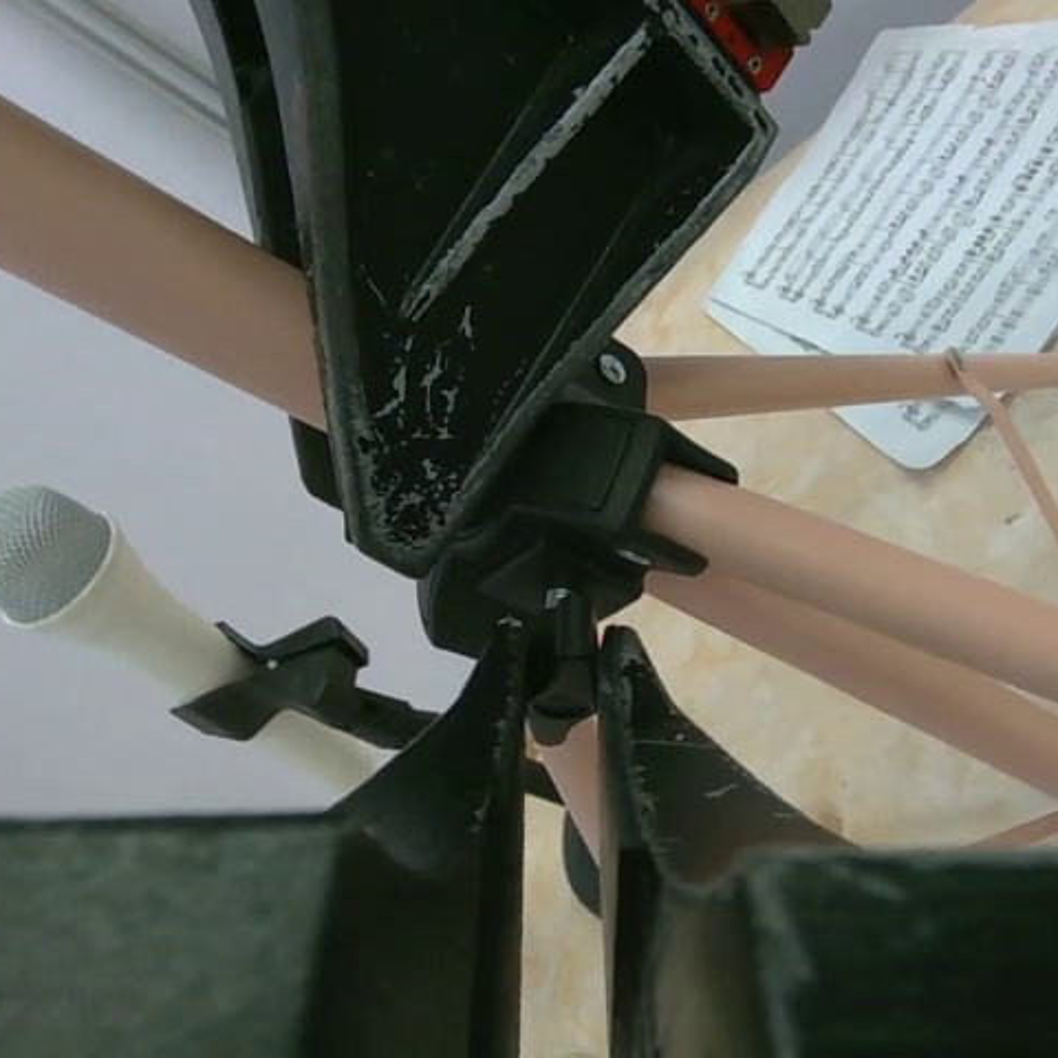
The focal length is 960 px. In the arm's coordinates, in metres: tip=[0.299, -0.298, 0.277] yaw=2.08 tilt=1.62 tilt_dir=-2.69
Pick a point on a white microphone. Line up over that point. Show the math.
White microphone: pixel (42, 552)
Where the gripper would land: (568, 652)
Offset right in the image ≈ -0.195 m
Offset up in the image ≈ 0.126 m
Image right, in the arm's axes = (cos(yaw), sin(yaw)) = (cos(2.08), sin(2.08)) = (-0.487, 0.873)
Image up, in the arm's axes = (-sin(yaw), cos(yaw)) = (-0.873, -0.487)
Move = offset right * image right + offset up * image up = -0.195 * (-0.487, 0.873) + 0.126 * (-0.873, -0.487) = (-0.015, -0.232) m
Target = tip + move = (0.299, -0.298) + (-0.015, -0.232) = (0.284, -0.530) m
Distance to move = sqrt((-0.015)^2 + (-0.232)^2) = 0.232 m
Already lined up (within 0.02 m)? 0.232 >= 0.02, so no
